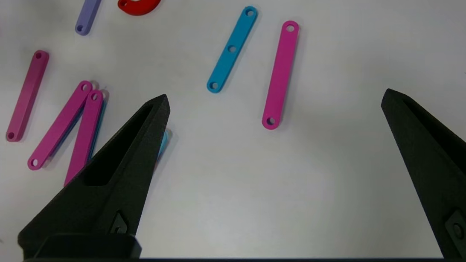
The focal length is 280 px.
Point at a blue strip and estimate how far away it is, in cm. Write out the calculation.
Pixel: (247, 18)
Endpoints: (211, 91), (253, 7)
Apparent size = sqrt((253 - 211)^2 + (91 - 7)^2) = 94 px
Physical size: about 11.9 cm
Depth = focal length * physical size / apparent size = 280 * 11.9 / 94 = 35.4 cm
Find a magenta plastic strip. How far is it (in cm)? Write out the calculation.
Pixel: (63, 121)
Endpoints: (31, 169), (90, 82)
Apparent size = sqrt((90 - 31)^2 + (169 - 82)^2) = 105 px
Physical size: about 13.0 cm
Depth = focal length * physical size / apparent size = 280 * 13.0 / 105 = 34.7 cm
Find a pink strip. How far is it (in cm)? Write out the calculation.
Pixel: (289, 30)
Endpoints: (269, 129), (292, 20)
Apparent size = sqrt((292 - 269)^2 + (129 - 20)^2) = 111 px
Physical size: about 13.3 cm
Depth = focal length * physical size / apparent size = 280 * 13.3 / 111 = 33.5 cm
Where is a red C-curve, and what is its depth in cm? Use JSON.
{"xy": [139, 7], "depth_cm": 37.2}
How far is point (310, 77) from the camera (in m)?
0.329
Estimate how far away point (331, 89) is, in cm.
32.4
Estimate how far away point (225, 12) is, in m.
0.360
